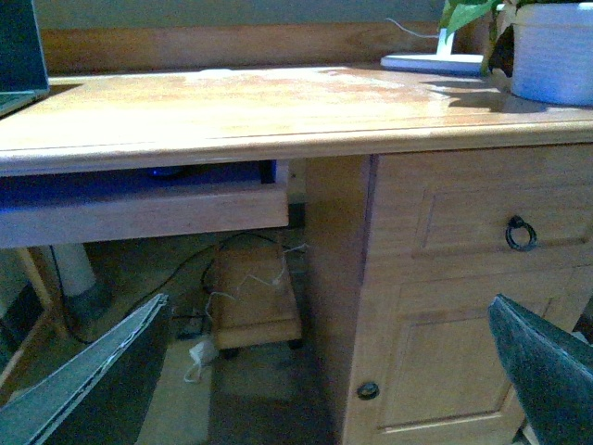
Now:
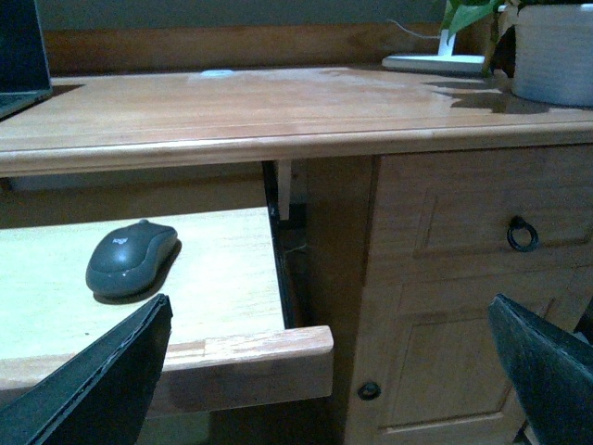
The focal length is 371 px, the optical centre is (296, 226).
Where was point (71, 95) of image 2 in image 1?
[68, 95]
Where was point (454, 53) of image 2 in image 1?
[453, 52]
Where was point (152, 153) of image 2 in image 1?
[149, 152]
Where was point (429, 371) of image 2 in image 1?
[428, 370]
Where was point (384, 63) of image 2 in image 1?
[383, 62]
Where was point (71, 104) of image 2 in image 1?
[69, 103]
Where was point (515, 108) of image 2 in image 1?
[513, 107]
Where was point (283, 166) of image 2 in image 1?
[282, 165]
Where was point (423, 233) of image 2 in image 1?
[422, 232]
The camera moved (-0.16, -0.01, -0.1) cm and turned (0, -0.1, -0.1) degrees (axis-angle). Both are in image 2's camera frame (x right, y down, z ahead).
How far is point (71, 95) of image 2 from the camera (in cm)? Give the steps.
Match in image 1: (68, 95)
Lens distortion: small
Without the rotation = (68, 95) rotated by (0, 0.1, 0.1) degrees = (69, 95)
Disparity in x = 69 - 71 = -2 px, too small to triangulate
Estimated depth ≈ 57.9 cm
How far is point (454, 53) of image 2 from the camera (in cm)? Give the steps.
Match in image 1: (453, 52)
Lens distortion: small
Without the rotation = (453, 52) rotated by (0, 0.1, 0.1) degrees = (454, 52)
Disparity in y = 52 - 53 = -1 px, too small to triangulate
Estimated depth ≈ 82.8 cm
